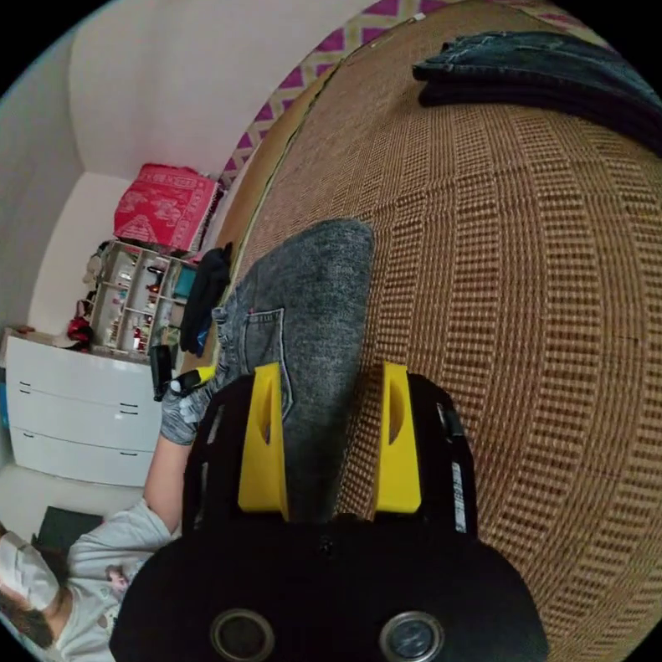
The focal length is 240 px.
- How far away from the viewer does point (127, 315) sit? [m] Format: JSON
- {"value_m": 2.4}
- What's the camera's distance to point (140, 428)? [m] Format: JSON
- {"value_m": 2.0}
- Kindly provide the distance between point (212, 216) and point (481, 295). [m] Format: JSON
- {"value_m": 3.2}
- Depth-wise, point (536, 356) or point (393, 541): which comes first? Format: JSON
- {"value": "point (393, 541)"}
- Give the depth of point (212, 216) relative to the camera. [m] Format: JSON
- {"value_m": 2.5}
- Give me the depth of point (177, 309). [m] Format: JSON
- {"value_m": 2.7}
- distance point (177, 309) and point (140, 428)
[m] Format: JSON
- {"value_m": 1.5}
